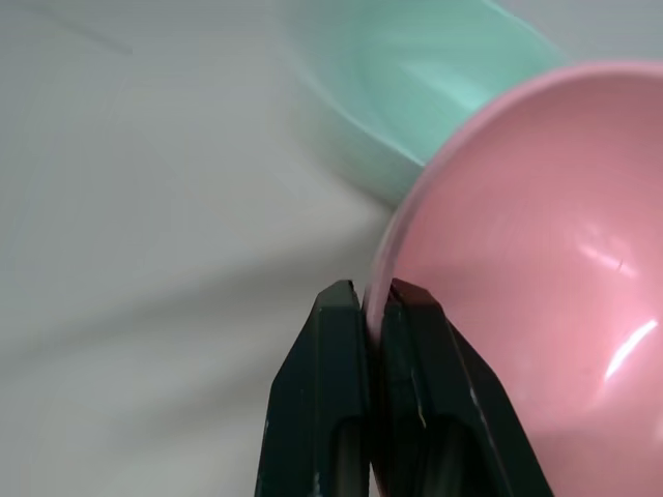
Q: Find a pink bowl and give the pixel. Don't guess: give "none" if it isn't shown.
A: [528, 269]
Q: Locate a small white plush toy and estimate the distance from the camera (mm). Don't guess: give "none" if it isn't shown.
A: none
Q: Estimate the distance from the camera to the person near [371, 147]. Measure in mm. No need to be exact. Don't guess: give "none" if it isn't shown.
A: none
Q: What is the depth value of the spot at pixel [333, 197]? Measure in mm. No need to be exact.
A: The spot at pixel [333, 197] lies at roughly 194 millimetres from the camera.
